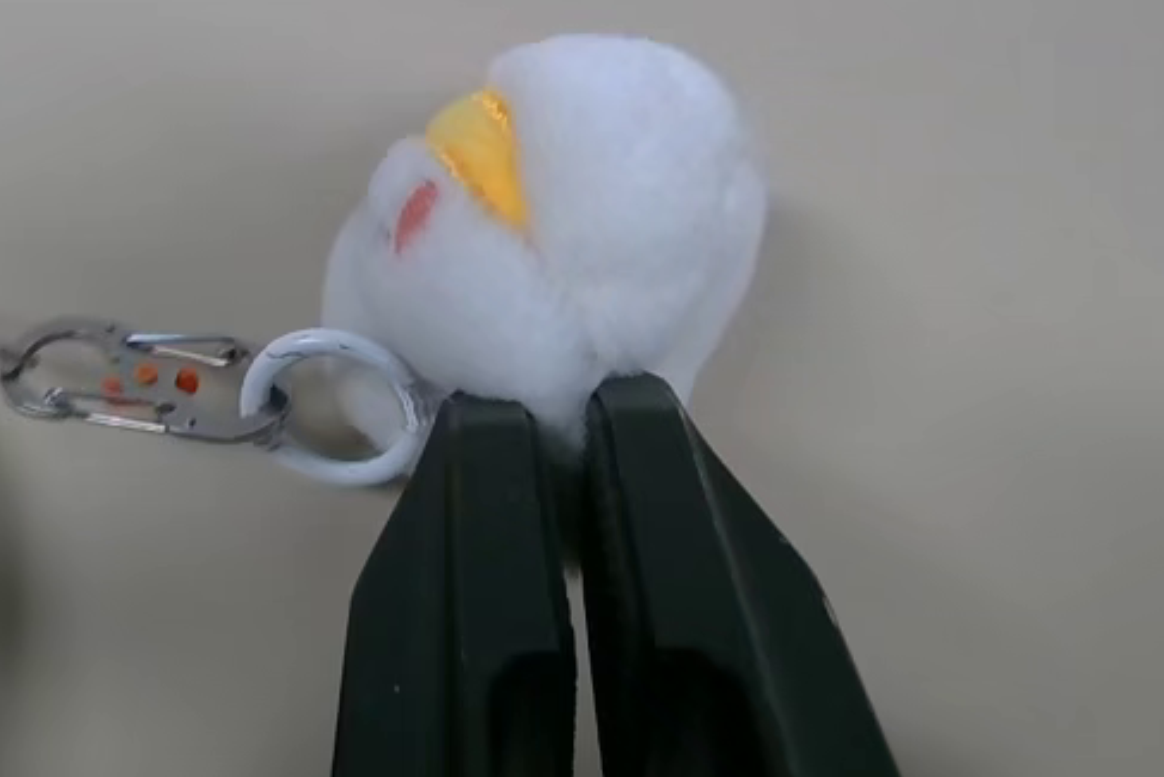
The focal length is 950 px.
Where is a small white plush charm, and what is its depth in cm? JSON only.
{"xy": [536, 249], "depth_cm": 9.0}
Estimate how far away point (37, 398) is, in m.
0.119
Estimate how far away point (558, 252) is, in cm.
9.0
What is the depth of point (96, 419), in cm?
11.6
